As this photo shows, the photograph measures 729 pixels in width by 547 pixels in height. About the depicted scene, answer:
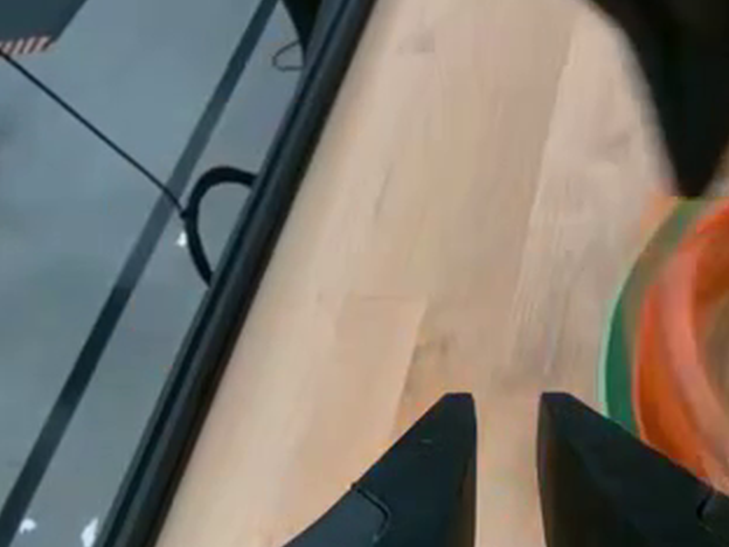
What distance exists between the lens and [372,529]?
65mm

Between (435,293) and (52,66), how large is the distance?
9.452 ft

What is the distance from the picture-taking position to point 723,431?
0.252 metres

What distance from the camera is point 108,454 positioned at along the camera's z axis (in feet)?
5.399

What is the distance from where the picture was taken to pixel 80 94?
2.719 meters

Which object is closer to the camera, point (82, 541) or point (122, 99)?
point (82, 541)

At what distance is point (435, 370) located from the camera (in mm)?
374

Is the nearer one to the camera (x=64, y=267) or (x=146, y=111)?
(x=64, y=267)

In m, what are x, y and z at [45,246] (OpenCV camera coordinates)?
(-0.877, -0.071, 2.197)

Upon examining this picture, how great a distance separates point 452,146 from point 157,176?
1898mm

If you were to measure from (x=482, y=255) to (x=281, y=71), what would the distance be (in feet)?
6.615

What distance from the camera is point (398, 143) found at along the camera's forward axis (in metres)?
0.484

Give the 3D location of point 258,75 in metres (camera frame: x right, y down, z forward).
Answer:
(-0.312, -0.590, 2.344)

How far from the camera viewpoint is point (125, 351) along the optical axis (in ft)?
5.942

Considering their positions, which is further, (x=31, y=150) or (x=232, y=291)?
(x=31, y=150)

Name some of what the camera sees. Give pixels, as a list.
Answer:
- small see-through orange plate (678,361)

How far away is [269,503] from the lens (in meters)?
0.369

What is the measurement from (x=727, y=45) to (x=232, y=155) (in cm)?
202.3
